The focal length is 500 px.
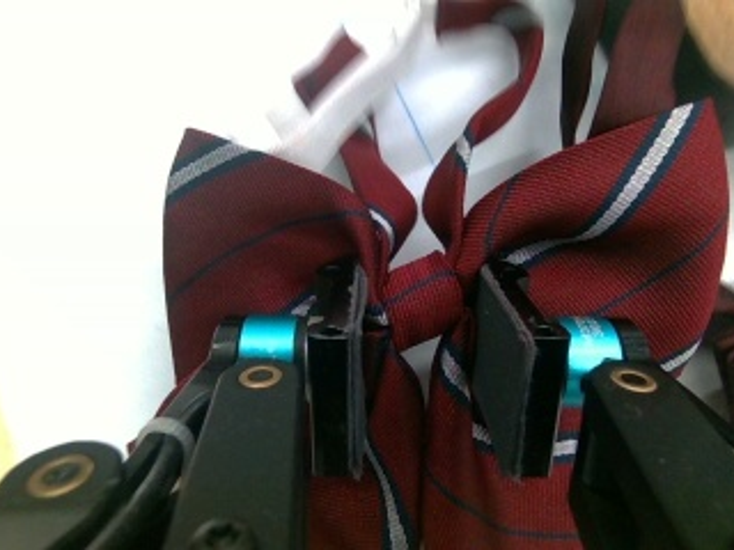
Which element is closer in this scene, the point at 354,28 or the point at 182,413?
the point at 182,413

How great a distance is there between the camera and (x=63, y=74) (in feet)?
0.505

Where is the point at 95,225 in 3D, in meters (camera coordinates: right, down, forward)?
(-0.079, -0.014, 0.144)

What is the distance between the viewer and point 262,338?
7.7cm

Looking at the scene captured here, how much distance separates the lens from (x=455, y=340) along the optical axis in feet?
0.320

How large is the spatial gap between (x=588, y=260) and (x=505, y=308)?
23 mm

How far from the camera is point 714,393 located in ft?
0.372

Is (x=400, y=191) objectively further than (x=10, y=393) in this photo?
No

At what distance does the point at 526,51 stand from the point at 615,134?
7.2cm

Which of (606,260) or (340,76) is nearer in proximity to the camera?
(606,260)

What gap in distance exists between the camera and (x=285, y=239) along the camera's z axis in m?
0.093

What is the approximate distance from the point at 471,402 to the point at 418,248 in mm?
39

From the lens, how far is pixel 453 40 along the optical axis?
14.8 centimetres

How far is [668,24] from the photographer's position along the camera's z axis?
0.303 ft

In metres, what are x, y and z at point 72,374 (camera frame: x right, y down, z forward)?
(-0.082, 0.028, 0.138)

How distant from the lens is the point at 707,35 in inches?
4.43

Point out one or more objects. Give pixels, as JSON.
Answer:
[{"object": "bow tie", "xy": [434, 285]}]

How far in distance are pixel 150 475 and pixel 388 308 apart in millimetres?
51
